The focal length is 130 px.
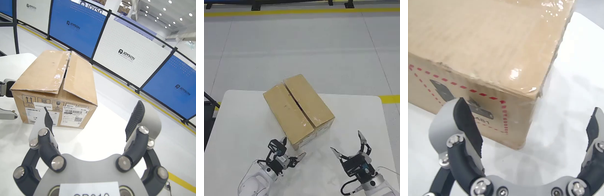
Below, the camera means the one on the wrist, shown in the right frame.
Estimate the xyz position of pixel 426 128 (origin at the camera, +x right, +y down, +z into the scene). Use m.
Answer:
(-0.137, 0.052, 0.245)

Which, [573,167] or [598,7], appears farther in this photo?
[598,7]

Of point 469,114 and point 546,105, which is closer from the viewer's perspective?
point 469,114

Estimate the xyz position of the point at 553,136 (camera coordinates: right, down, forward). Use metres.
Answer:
(0.088, 0.072, 0.230)

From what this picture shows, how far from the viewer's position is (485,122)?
0.173m

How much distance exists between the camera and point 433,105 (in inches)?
8.47

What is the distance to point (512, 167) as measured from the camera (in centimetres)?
20.4

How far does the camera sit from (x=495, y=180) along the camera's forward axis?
65 millimetres

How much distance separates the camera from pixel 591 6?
6.692 ft

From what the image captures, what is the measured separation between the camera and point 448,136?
9.3 cm

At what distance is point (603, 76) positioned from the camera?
0.312 metres

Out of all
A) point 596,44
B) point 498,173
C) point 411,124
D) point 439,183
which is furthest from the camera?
point 596,44

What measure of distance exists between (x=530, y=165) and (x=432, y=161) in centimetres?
15.3

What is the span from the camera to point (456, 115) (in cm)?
9.9

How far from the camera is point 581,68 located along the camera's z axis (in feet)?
1.069

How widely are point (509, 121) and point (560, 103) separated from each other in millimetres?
172

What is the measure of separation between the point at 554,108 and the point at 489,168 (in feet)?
0.539

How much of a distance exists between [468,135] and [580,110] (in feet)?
0.800

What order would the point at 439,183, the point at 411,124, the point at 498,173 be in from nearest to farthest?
the point at 439,183
the point at 498,173
the point at 411,124

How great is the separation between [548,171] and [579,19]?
555mm

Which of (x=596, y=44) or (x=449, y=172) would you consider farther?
(x=596, y=44)

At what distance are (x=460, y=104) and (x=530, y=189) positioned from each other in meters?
0.078

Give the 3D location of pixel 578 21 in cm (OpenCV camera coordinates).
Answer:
(27.6, -29.9, 46.4)
